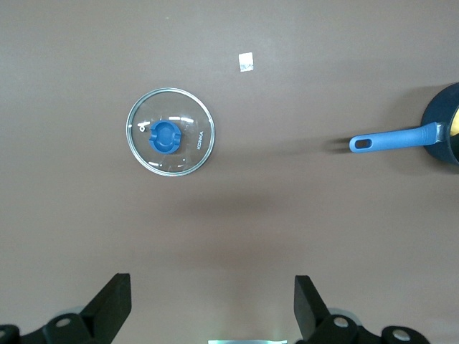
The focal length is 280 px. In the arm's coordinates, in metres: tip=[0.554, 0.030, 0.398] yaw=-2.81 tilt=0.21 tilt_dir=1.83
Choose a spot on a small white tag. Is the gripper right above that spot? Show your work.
Small white tag: pixel (246, 62)
Spot straight below the gripper: (229, 147)
Error right in the image ≈ 0.036 m
Error up in the image ≈ 0.157 m
Image right, in the arm's axes = (cos(yaw), sin(yaw)) = (cos(-2.81), sin(-2.81)) = (-0.946, -0.326)
Image up, in the arm's axes = (-sin(yaw), cos(yaw)) = (0.326, -0.946)
Move = error right · image right + error up · image up = 0.036 · (-0.946, -0.326) + 0.157 · (0.326, -0.946) = (0.017, -0.160) m
Goal = tip + move = (0.554, 0.030) + (0.017, -0.160) = (0.571, -0.130) m
Distance to move = √(0.017² + (-0.160)²) = 0.161 m
Lined up (within 0.02 m)? 0.161 ≥ 0.02, so no
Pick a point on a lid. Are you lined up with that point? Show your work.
Lid: pixel (166, 137)
Spot straight below the gripper: (229, 147)
Error right in the image ≈ -0.110 m
Error up in the image ≈ 0.031 m
Image right, in the arm's axes = (cos(yaw), sin(yaw)) = (cos(-2.81), sin(-2.81)) = (-0.946, -0.326)
Image up, in the arm's axes = (-sin(yaw), cos(yaw)) = (0.326, -0.946)
Move = error right · image right + error up · image up = -0.110 · (-0.946, -0.326) + 0.031 · (0.326, -0.946) = (0.114, 0.007) m
Goal = tip + move = (0.554, 0.030) + (0.114, 0.007) = (0.668, 0.037) m
Distance to move = √(0.114² + 0.007²) = 0.114 m
Lined up (within 0.02 m)? 0.114 ≥ 0.02, so no
